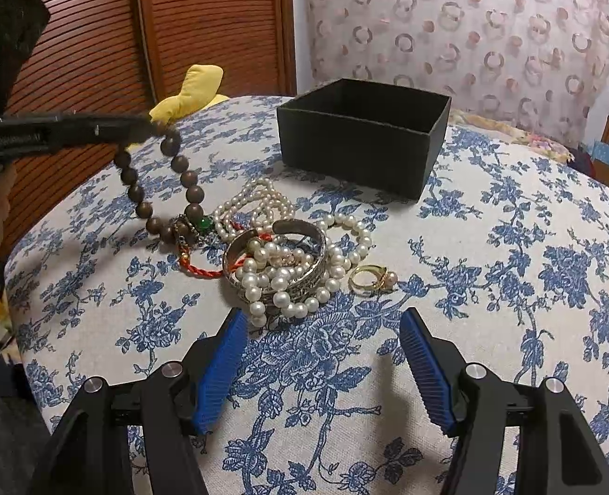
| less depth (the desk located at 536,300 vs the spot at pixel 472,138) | desk located at 536,300 |
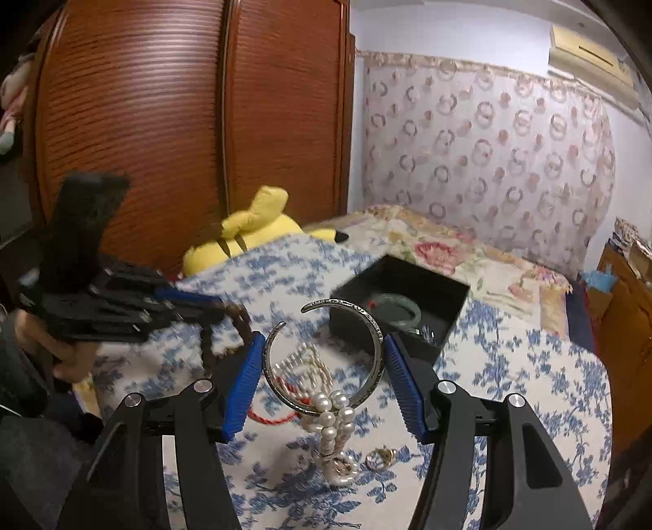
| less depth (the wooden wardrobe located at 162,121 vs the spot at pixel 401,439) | spot at pixel 401,439 |
